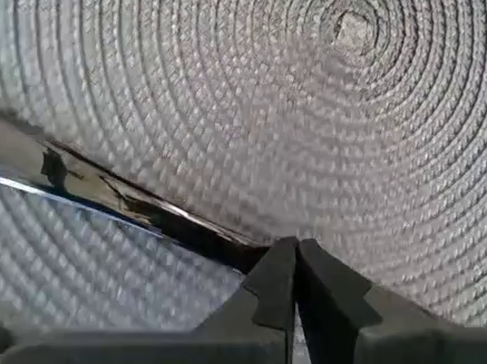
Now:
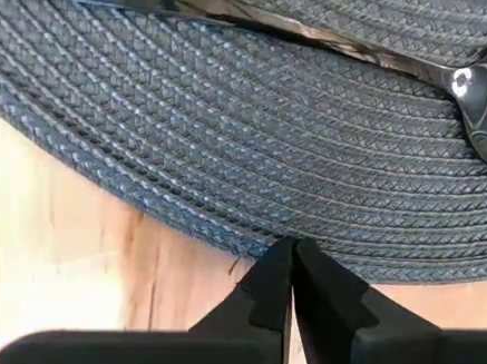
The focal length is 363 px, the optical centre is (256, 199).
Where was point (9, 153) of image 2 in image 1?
out of view
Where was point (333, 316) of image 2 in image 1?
on the gripper
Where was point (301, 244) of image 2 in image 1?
on the gripper
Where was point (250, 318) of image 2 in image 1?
on the gripper
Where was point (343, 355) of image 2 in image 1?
on the gripper
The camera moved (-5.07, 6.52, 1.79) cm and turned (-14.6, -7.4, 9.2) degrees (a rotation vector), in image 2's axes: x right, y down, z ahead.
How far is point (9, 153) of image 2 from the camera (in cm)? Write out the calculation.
In image 1: out of view, so can't triangulate
Depth by eye ≈ 9.3 cm
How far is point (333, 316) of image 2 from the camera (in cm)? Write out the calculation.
In image 1: it moves with the camera, so can't triangulate
Depth by eye ≈ 6.7 cm
